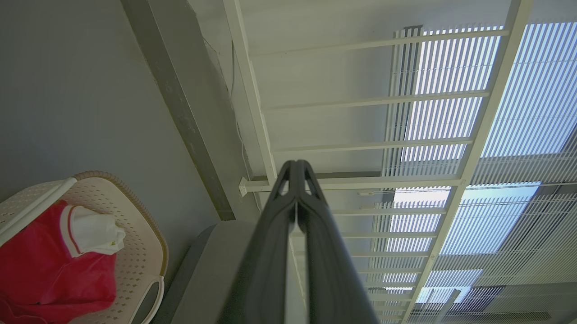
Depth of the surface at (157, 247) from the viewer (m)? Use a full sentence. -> From the lens, the surface at (157, 247) is about 0.46 m away.
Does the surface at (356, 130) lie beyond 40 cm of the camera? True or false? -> True.
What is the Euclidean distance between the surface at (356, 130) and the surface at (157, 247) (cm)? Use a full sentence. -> From the surface at (356, 130) to the surface at (157, 247) it is 89 cm.
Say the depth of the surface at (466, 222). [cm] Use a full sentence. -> The surface at (466, 222) has a depth from the camera of 125 cm.
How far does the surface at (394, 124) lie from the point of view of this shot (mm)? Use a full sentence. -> The distance between the lens and the surface at (394, 124) is 879 mm.
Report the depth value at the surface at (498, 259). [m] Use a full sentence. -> The distance from the camera to the surface at (498, 259) is 1.40 m.
